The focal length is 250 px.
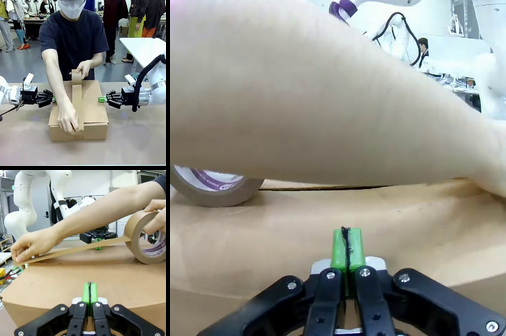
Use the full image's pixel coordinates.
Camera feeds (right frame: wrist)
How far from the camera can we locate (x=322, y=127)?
0.366ft

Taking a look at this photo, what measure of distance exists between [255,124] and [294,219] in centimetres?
11.0

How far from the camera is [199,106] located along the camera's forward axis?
0.301ft

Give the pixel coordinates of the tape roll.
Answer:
(212,184)

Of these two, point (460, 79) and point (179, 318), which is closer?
point (179, 318)

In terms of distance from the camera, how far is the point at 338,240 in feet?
0.458

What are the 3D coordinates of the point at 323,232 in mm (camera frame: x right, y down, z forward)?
(-10, 47, 181)

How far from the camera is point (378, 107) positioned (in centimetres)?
11.7

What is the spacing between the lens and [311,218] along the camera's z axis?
195mm

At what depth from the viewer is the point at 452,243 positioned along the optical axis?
163 mm

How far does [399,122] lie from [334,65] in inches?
1.72

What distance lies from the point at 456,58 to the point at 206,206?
2320 mm

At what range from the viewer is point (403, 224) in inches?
7.32

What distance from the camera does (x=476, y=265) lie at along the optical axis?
0.469ft

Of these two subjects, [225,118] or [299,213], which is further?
[299,213]

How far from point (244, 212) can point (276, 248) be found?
56 mm

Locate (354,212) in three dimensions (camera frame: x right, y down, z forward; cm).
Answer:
(1.3, 3.6, 20.3)

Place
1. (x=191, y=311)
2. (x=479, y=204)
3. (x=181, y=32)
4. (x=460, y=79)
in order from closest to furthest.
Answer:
(x=181, y=32)
(x=191, y=311)
(x=479, y=204)
(x=460, y=79)
